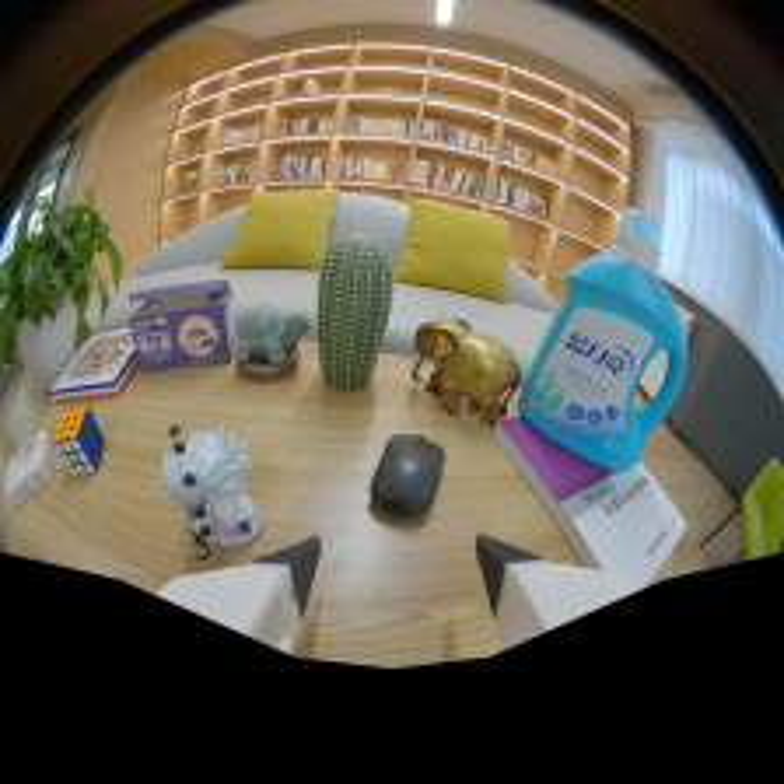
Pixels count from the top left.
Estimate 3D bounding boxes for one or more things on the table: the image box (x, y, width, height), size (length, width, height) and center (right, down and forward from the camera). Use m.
- white dragon figurine: [161, 427, 101, 133]; [0.063, 0.062, 0.097]; [-0.125, 0.071, 0.177] m
- black computer mouse: [371, 434, 73, 84]; [0.072, 0.053, 0.032]; [0.013, 0.075, 0.257] m

